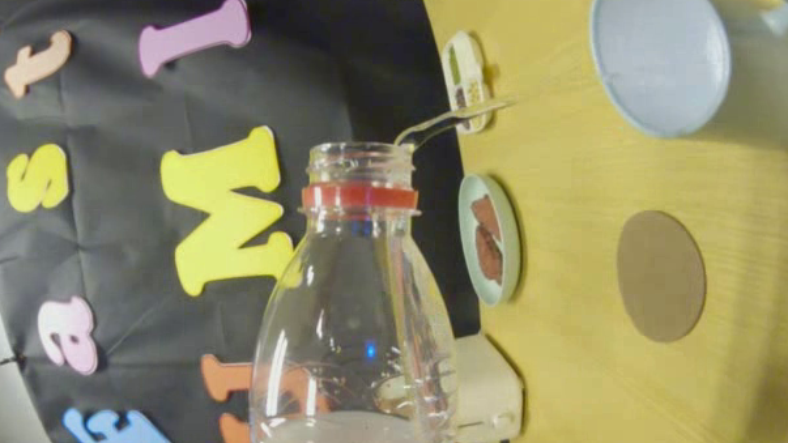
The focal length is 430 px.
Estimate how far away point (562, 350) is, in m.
0.449
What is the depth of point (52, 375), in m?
1.105
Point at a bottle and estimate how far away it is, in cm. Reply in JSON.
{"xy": [357, 382], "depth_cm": 9.9}
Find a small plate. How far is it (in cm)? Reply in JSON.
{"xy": [495, 290], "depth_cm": 59.3}
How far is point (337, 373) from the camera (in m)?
0.100
